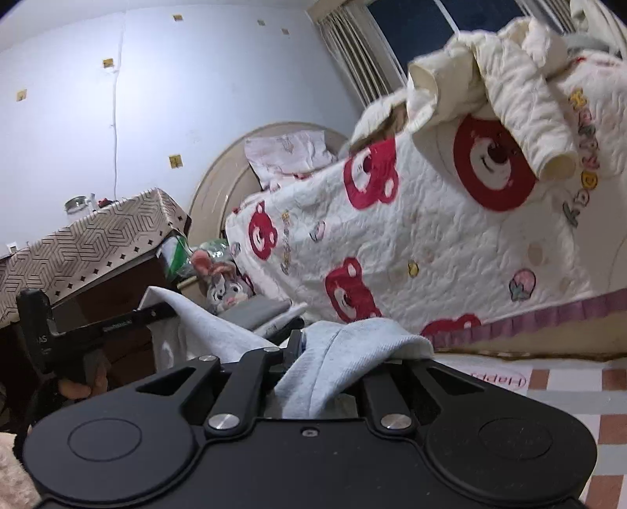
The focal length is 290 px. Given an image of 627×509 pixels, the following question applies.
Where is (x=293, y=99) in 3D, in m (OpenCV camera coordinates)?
(-0.112, -1.369, 2.040)

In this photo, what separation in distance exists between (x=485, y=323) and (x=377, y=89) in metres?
2.449

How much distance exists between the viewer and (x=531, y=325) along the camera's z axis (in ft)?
1.626

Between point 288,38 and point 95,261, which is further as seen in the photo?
point 288,38

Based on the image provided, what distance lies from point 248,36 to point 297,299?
2.272 m

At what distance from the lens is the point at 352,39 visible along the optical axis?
2.141 m

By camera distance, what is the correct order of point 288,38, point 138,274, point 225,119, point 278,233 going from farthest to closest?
point 288,38 → point 225,119 → point 278,233 → point 138,274

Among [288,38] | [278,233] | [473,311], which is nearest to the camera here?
[473,311]

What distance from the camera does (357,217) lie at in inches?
31.15

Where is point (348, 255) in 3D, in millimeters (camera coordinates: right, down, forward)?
(119, -52, 854)

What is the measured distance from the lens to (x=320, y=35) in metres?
2.293

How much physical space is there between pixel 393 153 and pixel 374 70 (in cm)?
223.4

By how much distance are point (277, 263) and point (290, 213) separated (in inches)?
8.68

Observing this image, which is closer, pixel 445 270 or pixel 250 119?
pixel 445 270

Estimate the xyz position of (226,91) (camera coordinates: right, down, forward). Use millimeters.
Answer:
(-571, -1270, 1732)

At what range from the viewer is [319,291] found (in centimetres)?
102.1

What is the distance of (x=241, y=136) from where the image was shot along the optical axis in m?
1.766

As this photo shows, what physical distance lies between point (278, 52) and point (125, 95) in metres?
1.352

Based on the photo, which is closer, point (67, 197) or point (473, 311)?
point (473, 311)

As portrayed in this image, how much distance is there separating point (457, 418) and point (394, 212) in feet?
2.252

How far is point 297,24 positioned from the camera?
215.7 cm

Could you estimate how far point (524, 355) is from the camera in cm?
53.4

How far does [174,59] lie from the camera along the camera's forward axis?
5.001 ft
